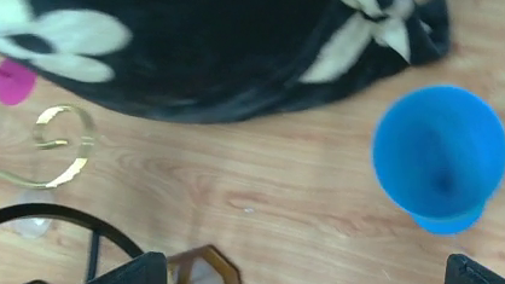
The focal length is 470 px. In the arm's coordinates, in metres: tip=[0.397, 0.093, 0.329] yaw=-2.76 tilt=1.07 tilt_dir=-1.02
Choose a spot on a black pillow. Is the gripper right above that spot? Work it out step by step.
Black pillow: pixel (208, 19)
Going straight down, the gripper lands at: (414, 281)
Offset right in the picture ≈ -0.104 m
Offset up in the picture ≈ 0.163 m
Picture right, in the arm's axes = (cos(yaw), sin(yaw)) = (cos(-2.76), sin(-2.76)) = (-0.928, -0.372)
Picture up, in the arm's axes = (-sin(yaw), cos(yaw)) = (0.372, -0.928)
Move = offset right * picture right + offset up * picture up = -0.104 * (-0.928, -0.372) + 0.163 * (0.372, -0.928) = (0.157, -0.113) m
Target = tip + move = (0.397, 0.093) + (0.157, -0.113) = (0.554, -0.020) m
Length of the move = sqrt(0.157^2 + (-0.113)^2) = 0.193 m
Lined up (within 0.02 m)? 0.193 >= 0.02, so no
